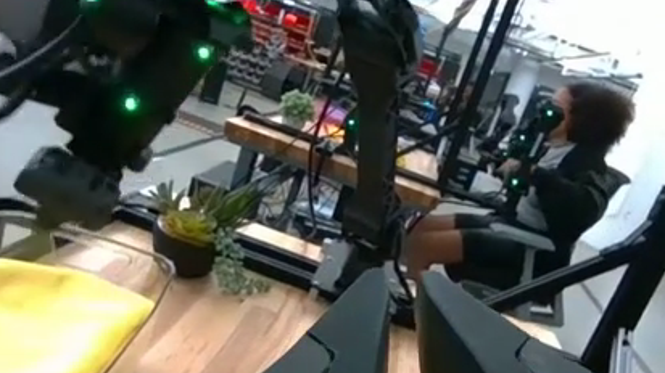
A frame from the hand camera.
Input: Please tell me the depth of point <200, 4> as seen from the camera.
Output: 13.3 inches.
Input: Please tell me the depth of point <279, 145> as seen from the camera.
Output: 68.6 inches.
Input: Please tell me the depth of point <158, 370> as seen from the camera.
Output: 19.5 inches.
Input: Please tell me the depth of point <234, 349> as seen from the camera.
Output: 22.1 inches.
